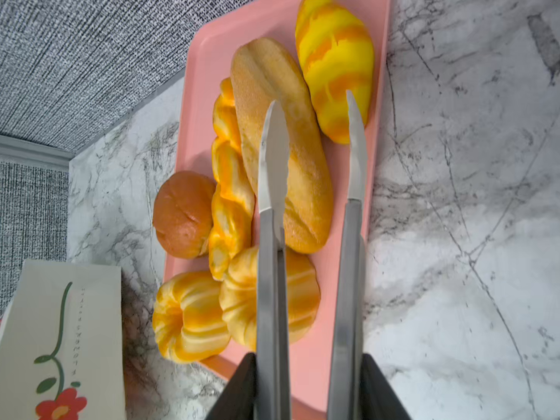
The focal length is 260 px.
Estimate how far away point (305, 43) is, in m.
0.207
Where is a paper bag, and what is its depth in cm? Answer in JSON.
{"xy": [38, 395], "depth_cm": 26.2}
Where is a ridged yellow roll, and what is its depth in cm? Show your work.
Location: (335, 52)
Edge pixels: (304, 77), (374, 58)
Apparent size = √((374 - 304)² + (77 - 58)²) = 73 px
Physical size ≈ 5.5 cm
Depth = focal length · physical size / apparent size = 260 · 5.5 / 73 = 19.6 cm
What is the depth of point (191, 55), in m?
0.339
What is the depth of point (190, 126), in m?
0.347
